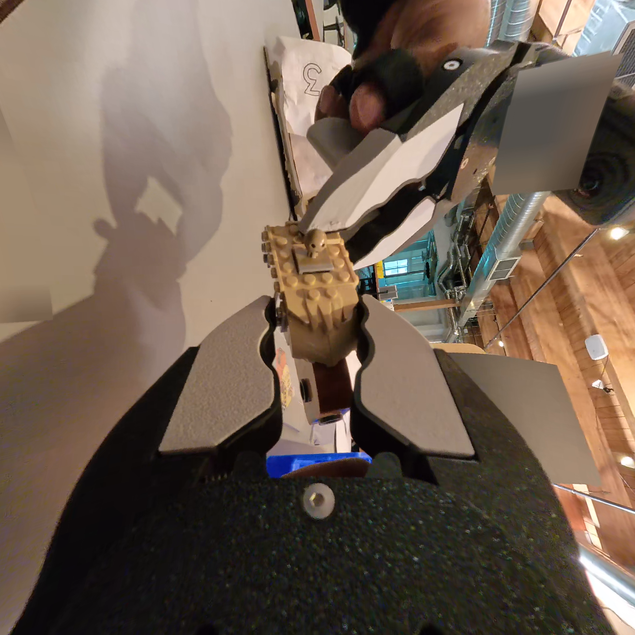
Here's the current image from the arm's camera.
In the real scene, point (450,138) and point (29,574) are separated by 25.9 cm, point to point.
The estimated distance from point (241,188) to point (338,331) is 24.0 cm.
The estimated depth of point (338,331) from the camera is 11.5 cm.
From the lens, point (171,373) is about 8.1 cm away.
Point (57,74) sits 12.6 cm from the camera.
